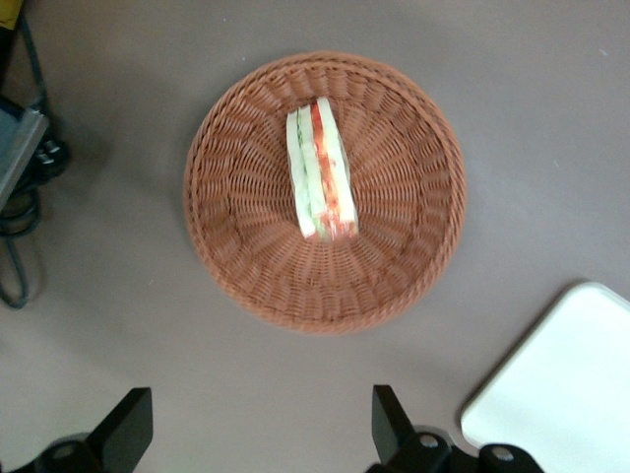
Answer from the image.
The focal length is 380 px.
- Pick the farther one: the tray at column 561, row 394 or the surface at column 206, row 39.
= tray at column 561, row 394
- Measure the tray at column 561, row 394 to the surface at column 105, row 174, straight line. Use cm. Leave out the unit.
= 64.0
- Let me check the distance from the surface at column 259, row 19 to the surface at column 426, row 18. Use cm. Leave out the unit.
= 17.5
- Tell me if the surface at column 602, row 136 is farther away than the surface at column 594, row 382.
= No
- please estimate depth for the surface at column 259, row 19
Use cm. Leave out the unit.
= 39.9
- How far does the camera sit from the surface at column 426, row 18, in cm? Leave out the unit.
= 39.5
